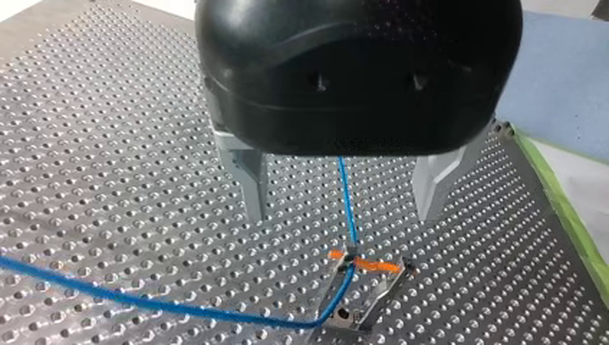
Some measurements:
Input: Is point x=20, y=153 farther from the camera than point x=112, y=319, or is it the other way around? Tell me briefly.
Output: Point x=20, y=153 lies farther out.
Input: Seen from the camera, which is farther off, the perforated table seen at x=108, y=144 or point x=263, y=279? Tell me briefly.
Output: The perforated table seen at x=108, y=144 is further away.
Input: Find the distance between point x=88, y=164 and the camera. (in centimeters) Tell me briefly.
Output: Maybe 41.9 cm.
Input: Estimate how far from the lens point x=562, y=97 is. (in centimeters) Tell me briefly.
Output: The depth is 92.0 cm.
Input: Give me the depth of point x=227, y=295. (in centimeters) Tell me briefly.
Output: Estimated at 35.8 cm.
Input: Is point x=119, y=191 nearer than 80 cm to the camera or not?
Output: yes
